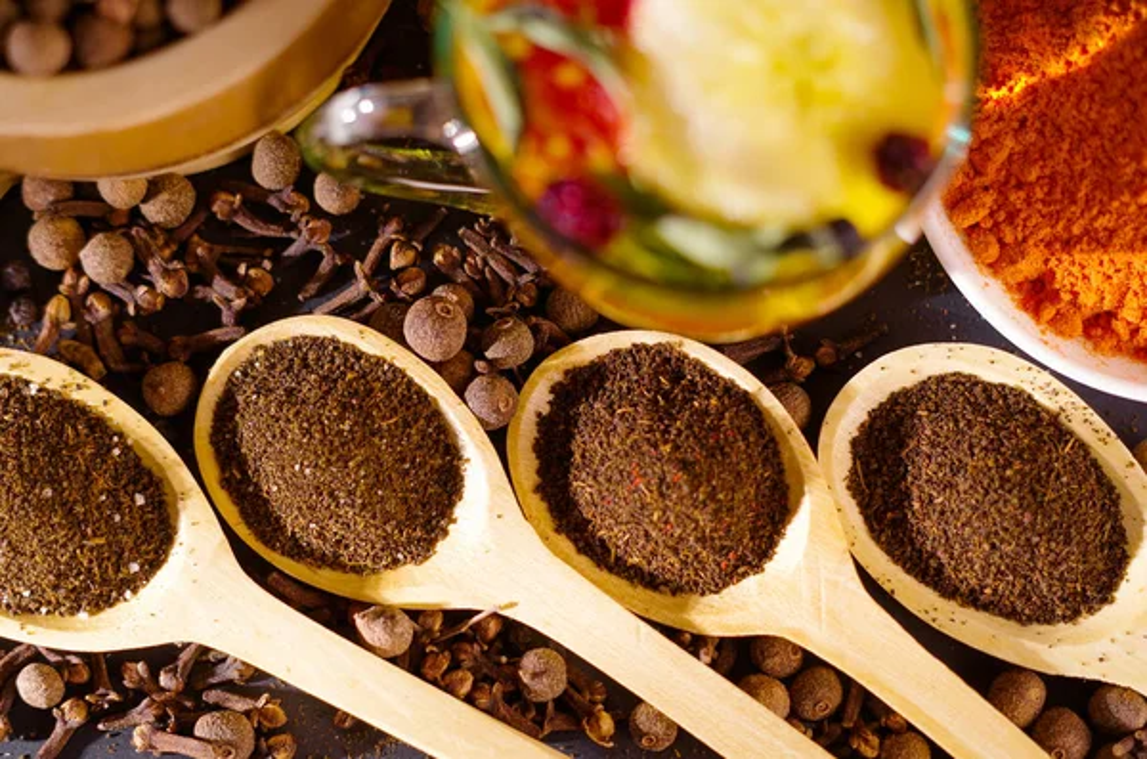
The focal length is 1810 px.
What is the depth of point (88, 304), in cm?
26.7
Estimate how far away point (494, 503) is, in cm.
27.0
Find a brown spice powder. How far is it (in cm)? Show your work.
Location: (337, 455)
Opposite edges: (230, 377), (444, 536)
Size in pixels = √((444 − 230)² + (536 − 377)²) = 267 px
Real size ≈ 3.9 cm
Depth = focal length × real size / size in pixels = 1810 × 3.9 / 267 = 26.4 cm
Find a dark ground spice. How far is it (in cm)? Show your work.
Location: (989, 499)
Opposite edges: (868, 417), (1115, 589)
Size in pixels = √((1115 − 868)² + (589 − 417)²) = 301 px
Real size ≈ 4.6 cm
Depth = focal length × real size / size in pixels = 1810 × 4.6 / 301 = 27.7 cm
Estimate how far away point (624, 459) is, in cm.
26.6
